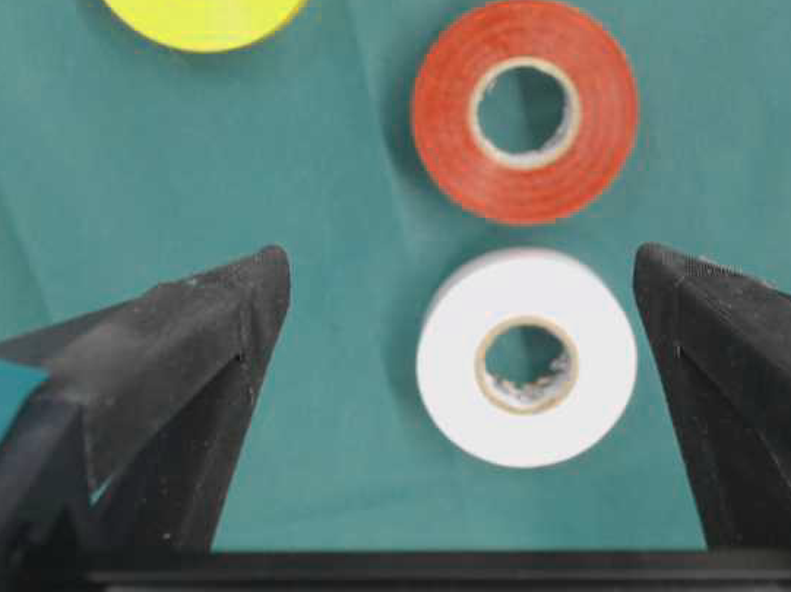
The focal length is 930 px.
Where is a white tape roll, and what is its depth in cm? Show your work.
Position in the image: (535, 424)
Edge pixels: (417, 358), (635, 358)
Span in pixels = 635 − 417 = 218 px
Real span ≈ 7.6 cm
Depth = focal length × real span ÷ span in pixels = 930 × 7.6 ÷ 218 = 32.4 cm
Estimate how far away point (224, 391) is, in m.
0.140
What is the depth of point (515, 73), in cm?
32.1
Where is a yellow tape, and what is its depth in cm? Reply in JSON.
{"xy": [184, 13], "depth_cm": 29.8}
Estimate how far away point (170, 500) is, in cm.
12.7
